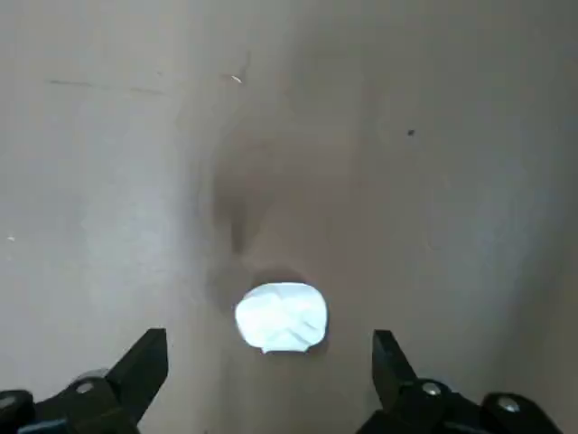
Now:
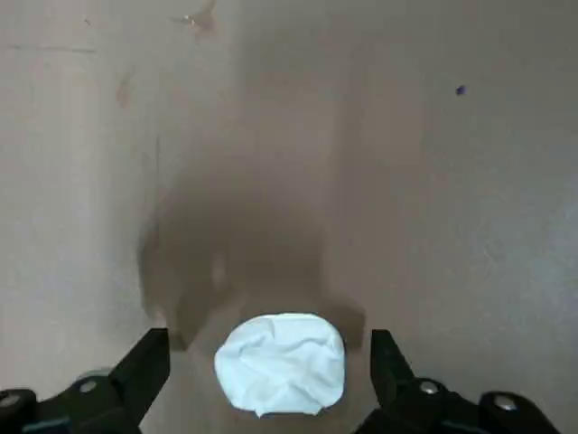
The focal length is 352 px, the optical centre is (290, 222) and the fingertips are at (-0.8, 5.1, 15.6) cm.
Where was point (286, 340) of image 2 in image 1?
[286, 300]
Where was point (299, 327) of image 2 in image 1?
[295, 292]
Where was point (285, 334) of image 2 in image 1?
[285, 296]
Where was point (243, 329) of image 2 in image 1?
[255, 292]
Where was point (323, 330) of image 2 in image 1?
[312, 294]
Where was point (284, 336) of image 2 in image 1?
[284, 297]
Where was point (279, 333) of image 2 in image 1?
[281, 295]
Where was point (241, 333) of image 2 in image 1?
[254, 294]
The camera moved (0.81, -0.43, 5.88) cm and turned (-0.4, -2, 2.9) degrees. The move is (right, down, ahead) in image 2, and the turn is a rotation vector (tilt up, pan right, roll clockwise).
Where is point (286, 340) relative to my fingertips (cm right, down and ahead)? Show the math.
Match in image 1: (286, 300)
Lens distortion: small
With the camera's turn undone = (286, 300) rotated by (0.4, 2, -2.9) degrees = (302, 297)
Disparity in y = 297 - 340 = -43 px
Pixels from centre = 297 - 222 = 75 px
Depth = (focal length · move down - pixels from centre · move ahead) / disparity = (352 · (-0.43) - 75 · 5.88) / (-43) = (-151.36 - 441) / (-43) = -592.36 / (-43) = 13.8 cm
Right of the camera = (x - centre x) · depth / focal length = (286 - 290) · 13.8 / 352 = -0.2 cm
Down from the camera = (y - centre y) · depth / focal length = (340 - 222) · 13.8 / 352 = 4.6 cm
Offset = (right, down, depth) - fingertips = (-0.2, 4.6, 13.8) - (-0.8, 5.1, 15.6) = (0.6, -0.5, -1.8) cm
Would closing now pinch that exact spot? yes
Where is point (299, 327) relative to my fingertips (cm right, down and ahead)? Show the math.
Match in image 1: (295, 292)
Lens distortion: small
With the camera's turn undone = (295, 292) rotated by (0.4, 2, -2.9) degrees = (311, 289)
Disparity in y = 289 - 327 = -38 px
Pixels from centre = 289 - 222 = 67 px
Depth = (focal length · move down - pixels from centre · move ahead) / disparity = (352 · (-0.43) - 67 · 5.88) / (-38) = (-151.36 - 393.96) / (-38) = -545.32 / (-38) = 14.4 cm
Right of the camera = (x - centre x) · depth / focal length = (299 - 290) · 14.4 / 352 = 0.4 cm
Down from the camera = (y - centre y) · depth / focal length = (327 - 222) · 14.4 / 352 = 4.3 cm
Offset = (right, down, depth) - fingertips = (0.4, 4.3, 14.4) - (-0.8, 5.1, 15.6) = (1.2, -0.8, -1.2) cm
Would closing now pinch that exact spot? yes
